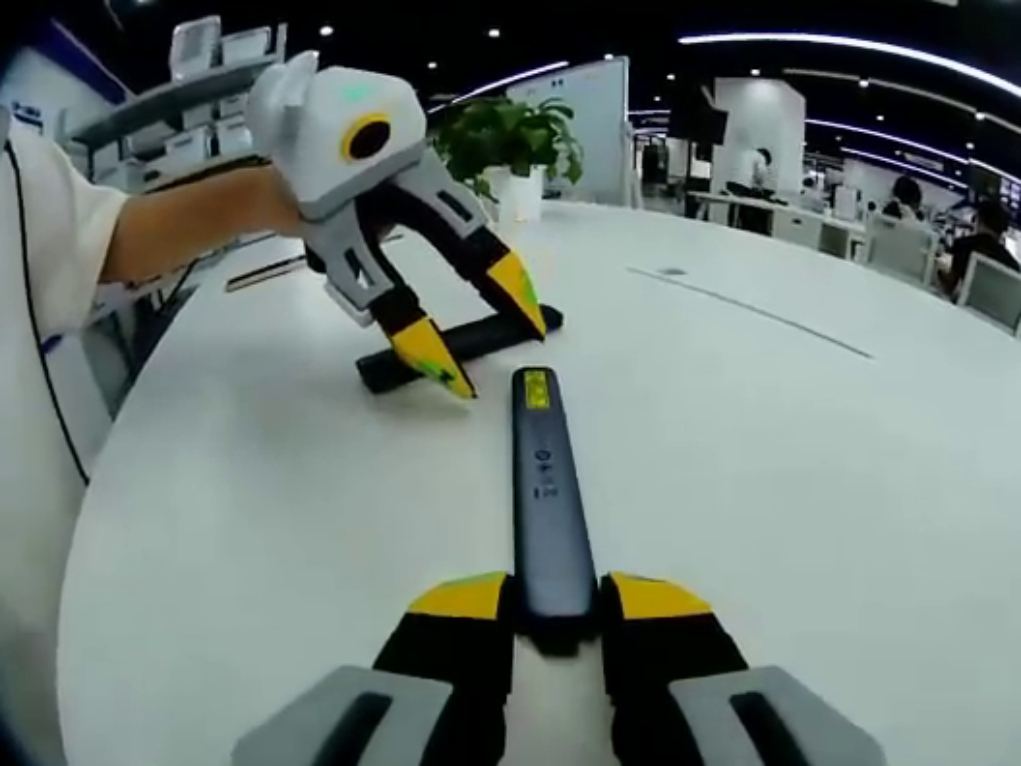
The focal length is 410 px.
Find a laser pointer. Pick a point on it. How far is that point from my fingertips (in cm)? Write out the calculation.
Where the fingertips would meet: pixel (583, 561), depth ~ 12.8 cm
Laser pointer: pixel (546, 482), depth ~ 14.9 cm
Forward = object depth - fingertip depth = 14.9 - 12.8 = 2.1 cm
Right of the fingertips ~ -1.3 cm
Down from the fingertips ~ -2.3 cm
Total distance = sqrt(forward**2 + right**2 + down**2) = sqrt(2.1**2 + (-1.3)**2 + (-2.3)**2) = 3.4 cm
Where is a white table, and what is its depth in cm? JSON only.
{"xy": [824, 501], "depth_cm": 14.8}
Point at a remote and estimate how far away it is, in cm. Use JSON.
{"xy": [466, 343], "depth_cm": 25.8}
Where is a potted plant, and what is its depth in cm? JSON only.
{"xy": [511, 144], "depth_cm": 68.4}
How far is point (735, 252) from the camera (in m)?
0.606
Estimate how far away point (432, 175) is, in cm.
19.7
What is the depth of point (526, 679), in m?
0.095
